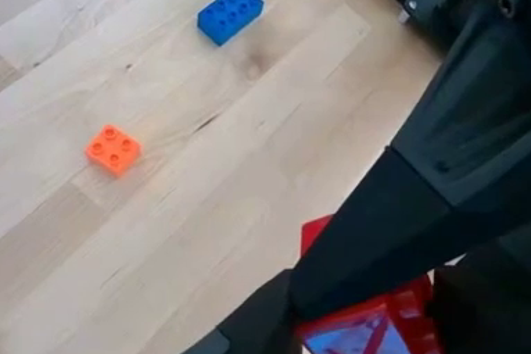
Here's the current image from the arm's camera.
Input: To reach the orange brick at (114, 149), does the blue block at (228, 15) need to go left or right, judging by the image? Return JSON.
Output: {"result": "left"}
Input: Toward the orange brick at (114, 149) in the image: is the blue block at (228, 15) moved up or down? Return JSON.
Output: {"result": "down"}
